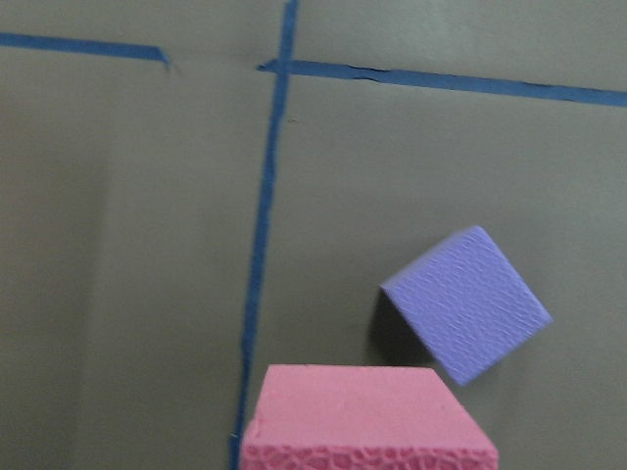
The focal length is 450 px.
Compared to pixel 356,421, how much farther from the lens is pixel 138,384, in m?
about 0.205 m

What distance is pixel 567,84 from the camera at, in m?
about 0.299 m

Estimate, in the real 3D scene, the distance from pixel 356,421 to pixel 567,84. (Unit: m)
about 0.287 m

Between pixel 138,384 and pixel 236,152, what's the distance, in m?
about 0.174 m

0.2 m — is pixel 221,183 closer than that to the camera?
no

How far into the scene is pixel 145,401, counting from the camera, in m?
about 0.311 m

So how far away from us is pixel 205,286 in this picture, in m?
about 0.312 m

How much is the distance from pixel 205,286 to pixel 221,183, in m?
about 0.072 m

